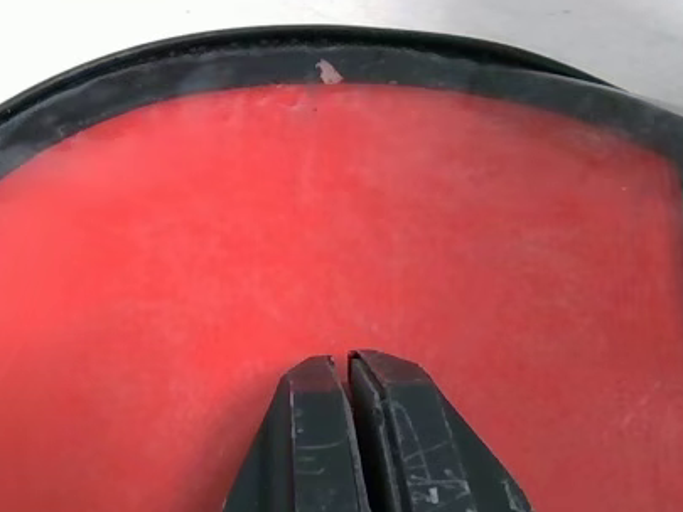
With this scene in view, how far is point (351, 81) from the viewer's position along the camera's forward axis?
0.159 m

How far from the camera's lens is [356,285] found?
0.122 meters

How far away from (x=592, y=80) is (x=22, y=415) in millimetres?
151

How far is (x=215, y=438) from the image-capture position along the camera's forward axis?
103 millimetres

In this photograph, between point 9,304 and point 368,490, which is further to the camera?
point 9,304

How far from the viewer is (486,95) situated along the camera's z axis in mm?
159

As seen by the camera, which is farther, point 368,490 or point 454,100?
point 454,100

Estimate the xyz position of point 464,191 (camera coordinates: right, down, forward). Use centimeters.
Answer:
(2.5, -1.3, 13.9)

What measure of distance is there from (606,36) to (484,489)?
0.161 m

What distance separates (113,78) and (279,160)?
0.047 metres

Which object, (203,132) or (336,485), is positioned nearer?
(336,485)

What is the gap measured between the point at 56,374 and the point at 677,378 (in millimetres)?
102

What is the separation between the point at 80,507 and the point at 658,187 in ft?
0.411

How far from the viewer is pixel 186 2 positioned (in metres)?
0.202

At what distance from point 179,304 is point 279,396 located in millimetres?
41

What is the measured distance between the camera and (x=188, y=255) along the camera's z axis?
0.405 ft

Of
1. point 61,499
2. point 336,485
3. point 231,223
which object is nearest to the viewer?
point 336,485

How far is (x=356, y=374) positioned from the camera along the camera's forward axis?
9.1 centimetres

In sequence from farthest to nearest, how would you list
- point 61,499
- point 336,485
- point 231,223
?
point 231,223
point 61,499
point 336,485

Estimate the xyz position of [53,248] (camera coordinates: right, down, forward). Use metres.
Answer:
(-0.055, -0.002, 0.121)

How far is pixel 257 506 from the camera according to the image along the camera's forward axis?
0.065m

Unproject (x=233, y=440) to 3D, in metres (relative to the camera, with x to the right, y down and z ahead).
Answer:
(-0.017, 0.030, 0.103)

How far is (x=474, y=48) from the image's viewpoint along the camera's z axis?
0.543 ft
